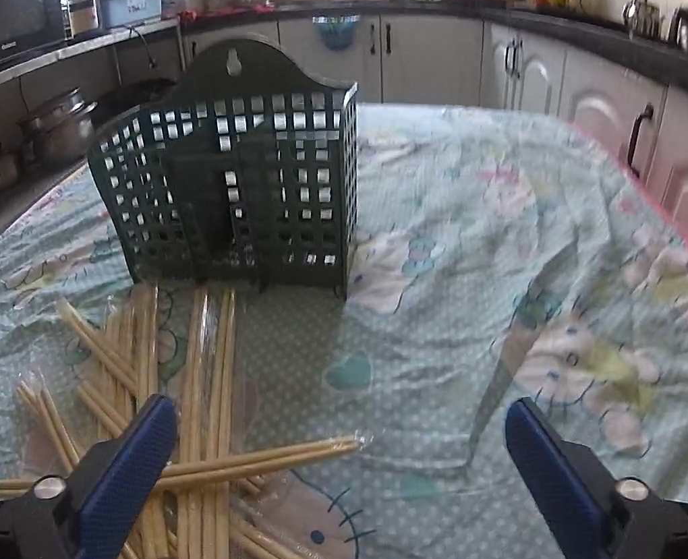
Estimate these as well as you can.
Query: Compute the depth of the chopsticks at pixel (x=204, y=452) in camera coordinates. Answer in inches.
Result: 6.9in
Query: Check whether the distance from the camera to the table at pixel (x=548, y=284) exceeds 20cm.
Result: yes
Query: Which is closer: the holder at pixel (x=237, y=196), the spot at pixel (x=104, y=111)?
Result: the holder at pixel (x=237, y=196)
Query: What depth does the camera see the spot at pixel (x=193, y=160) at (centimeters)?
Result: 22.7cm
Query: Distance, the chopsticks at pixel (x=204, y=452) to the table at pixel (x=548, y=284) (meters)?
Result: 0.240m
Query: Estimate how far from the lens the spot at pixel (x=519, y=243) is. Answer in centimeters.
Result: 30.7cm
